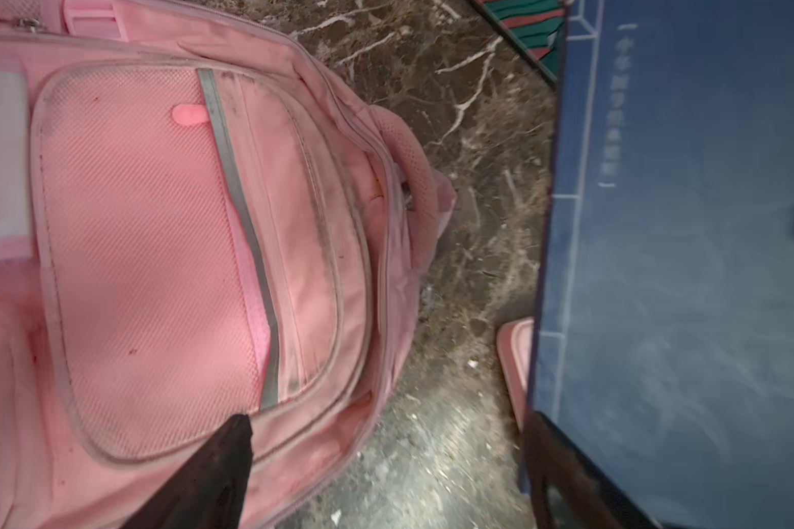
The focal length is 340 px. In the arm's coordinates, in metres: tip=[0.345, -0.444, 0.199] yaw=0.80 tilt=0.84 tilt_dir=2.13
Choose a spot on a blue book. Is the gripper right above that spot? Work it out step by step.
Blue book: at (708, 364)
Where the gripper would land: (325, 397)
Gap right in the picture ≈ 0.110 m
Gap up in the picture ≈ 0.016 m
Picture right, in the arm's axes = (cos(yaw), sin(yaw)) = (cos(0.80), sin(0.80)) = (0.697, 0.717)
Picture up, in the arm's axes = (-sin(yaw), cos(yaw)) = (-0.717, 0.697)
Move = gap right × picture right + gap up × picture up = 0.110 × (0.697, 0.717) + 0.016 × (-0.717, 0.697) = (0.065, 0.090) m
Target = tip + move = (0.345, -0.444) + (0.065, 0.090) = (0.410, -0.354) m
Length of the move = √(0.065² + 0.090²) = 0.111 m
Lined up (within 0.02 m)? 0.111 ≥ 0.02, so no
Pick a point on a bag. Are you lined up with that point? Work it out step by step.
Bag: at (171, 249)
Where the gripper would land: (325, 397)
Gap right in the picture ≈ -0.096 m
Gap up in the picture ≈ 0.079 m
Picture right, in the arm's axes = (cos(yaw), sin(yaw)) = (cos(0.80), sin(0.80)) = (0.697, 0.717)
Picture up, in the arm's axes = (-sin(yaw), cos(yaw)) = (-0.717, 0.697)
Move = gap right × picture right + gap up × picture up = -0.096 × (0.697, 0.717) + 0.079 × (-0.717, 0.697) = (-0.124, -0.014) m
Target = tip + move = (0.345, -0.444) + (-0.124, -0.014) = (0.221, -0.458) m
Length of the move = √((-0.124)² + (-0.014)²) = 0.125 m
Lined up (within 0.02 m)? 0.125 ≥ 0.02, so no
